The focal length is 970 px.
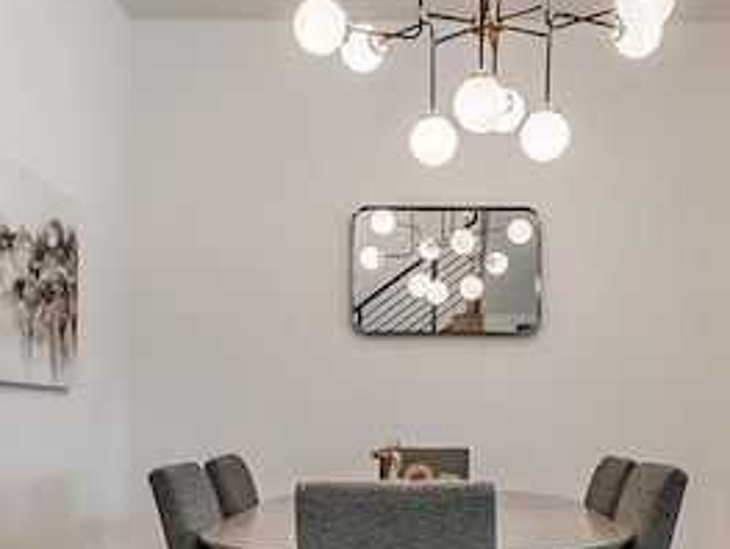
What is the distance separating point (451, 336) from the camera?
458cm

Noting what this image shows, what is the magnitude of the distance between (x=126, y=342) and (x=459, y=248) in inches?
64.0

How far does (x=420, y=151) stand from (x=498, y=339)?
1.80m

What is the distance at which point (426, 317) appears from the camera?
4.59m

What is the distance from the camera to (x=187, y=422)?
15.2ft

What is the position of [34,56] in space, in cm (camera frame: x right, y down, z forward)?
(-115, -74, 368)

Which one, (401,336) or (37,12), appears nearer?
(37,12)

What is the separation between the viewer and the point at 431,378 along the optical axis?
15.0ft

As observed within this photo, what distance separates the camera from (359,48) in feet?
9.73

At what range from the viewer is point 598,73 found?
4.73 meters

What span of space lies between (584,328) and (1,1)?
108 inches

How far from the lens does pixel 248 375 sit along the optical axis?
15.2 ft

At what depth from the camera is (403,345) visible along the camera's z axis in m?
4.60

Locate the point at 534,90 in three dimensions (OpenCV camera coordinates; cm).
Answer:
(82, -86, 474)

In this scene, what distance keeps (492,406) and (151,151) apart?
202 centimetres

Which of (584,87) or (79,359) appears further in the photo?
(584,87)

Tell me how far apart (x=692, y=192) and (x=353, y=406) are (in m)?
1.91

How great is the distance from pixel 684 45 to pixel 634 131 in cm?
48

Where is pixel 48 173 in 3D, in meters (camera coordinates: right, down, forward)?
(-1.16, -0.35, 3.78)

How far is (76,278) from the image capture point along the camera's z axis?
395 cm
